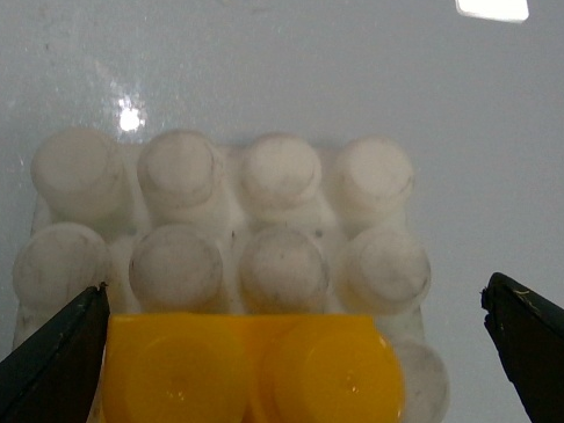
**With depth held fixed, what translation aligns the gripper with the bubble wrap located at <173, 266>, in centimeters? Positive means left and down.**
Not in the image.

**Need the left-right offset of the yellow block located at <254, 384> wrt the fingertips. [centimeters] Count left as positive.**
0.7

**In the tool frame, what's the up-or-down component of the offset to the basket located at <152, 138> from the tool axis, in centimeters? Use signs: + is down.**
Basket not visible.

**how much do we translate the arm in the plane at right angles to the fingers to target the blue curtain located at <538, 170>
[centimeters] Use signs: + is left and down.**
No blue curtain visible.

